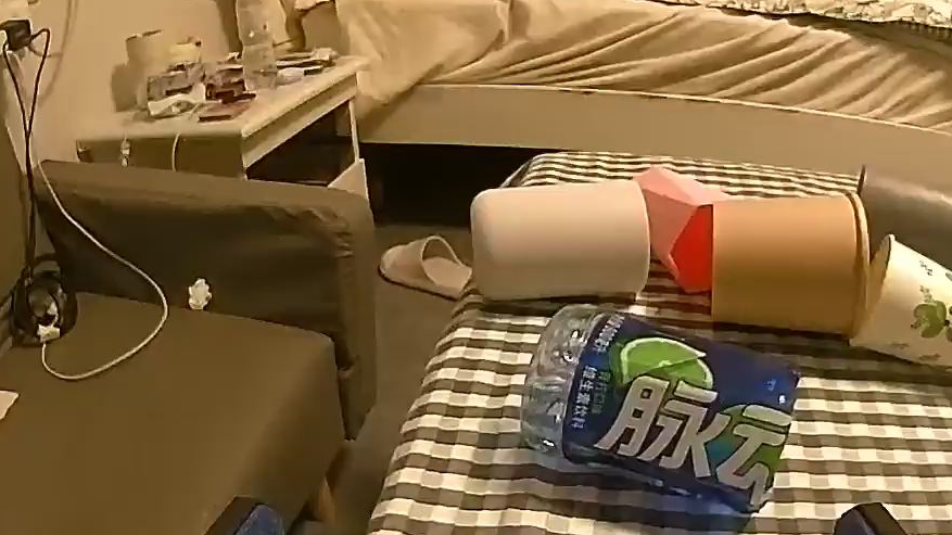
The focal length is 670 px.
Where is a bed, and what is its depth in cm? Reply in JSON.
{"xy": [690, 41], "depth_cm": 127.0}
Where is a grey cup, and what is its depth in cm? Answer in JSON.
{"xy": [924, 217], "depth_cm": 43.3}
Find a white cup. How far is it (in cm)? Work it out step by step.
Position in the image: (560, 239)
Edges: (471, 243), (649, 238)
Size in pixels = √((649 - 471)² + (243 - 238)²) = 178 px
True size ≈ 10.4 cm
Depth = focal length × true size / size in pixels = 670 × 10.4 / 178 = 39.1 cm
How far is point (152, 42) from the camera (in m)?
0.95
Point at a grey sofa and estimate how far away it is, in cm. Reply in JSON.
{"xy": [174, 442], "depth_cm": 58.3}
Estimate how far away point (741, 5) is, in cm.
125.7
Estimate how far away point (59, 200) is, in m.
0.74
